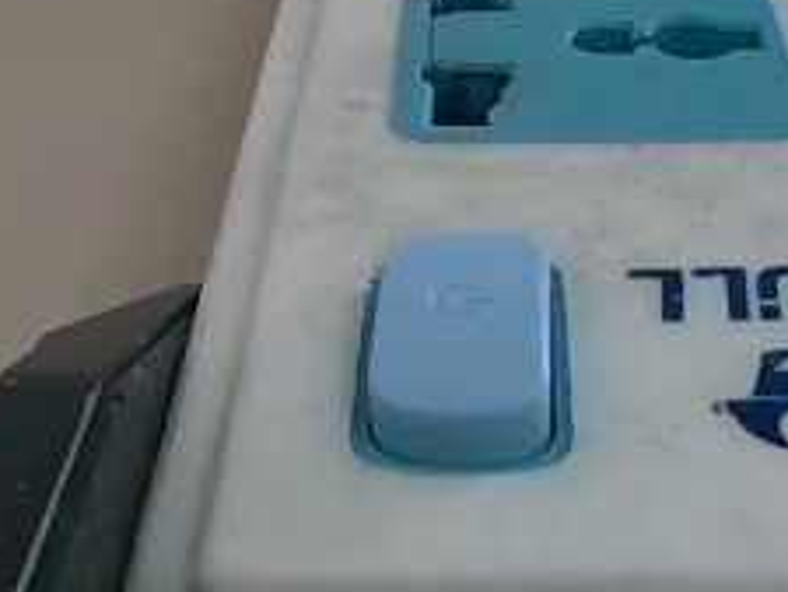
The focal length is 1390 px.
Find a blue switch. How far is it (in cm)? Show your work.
Pixel: (460, 387)
Edge pixels: (365, 350), (555, 350)
Size in the image = 555 - 365 = 190 px
True size ≈ 1.1 cm
Distance from the camera = focal length * true size / size in the image = 1390 * 1.1 / 190 = 8.0 cm
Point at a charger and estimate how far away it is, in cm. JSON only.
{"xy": [642, 541], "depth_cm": 7.3}
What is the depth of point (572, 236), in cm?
9.5
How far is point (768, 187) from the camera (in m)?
0.099
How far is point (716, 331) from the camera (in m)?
0.086
